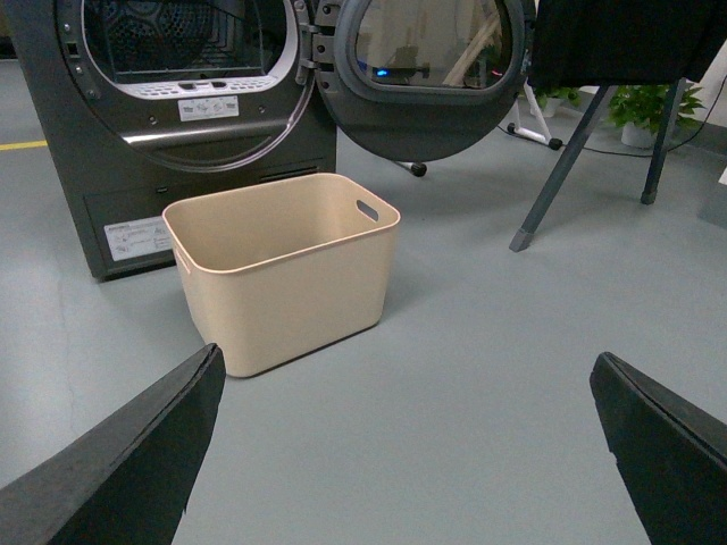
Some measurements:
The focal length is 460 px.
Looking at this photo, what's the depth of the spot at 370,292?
87.0 centimeters
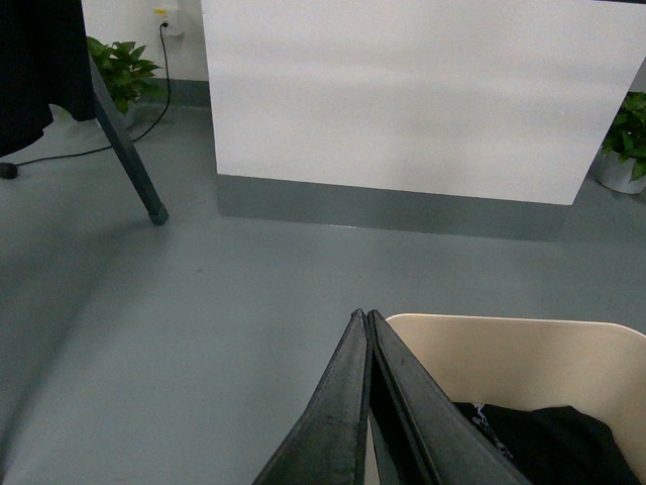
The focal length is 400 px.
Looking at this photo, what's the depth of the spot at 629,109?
113.1 centimeters
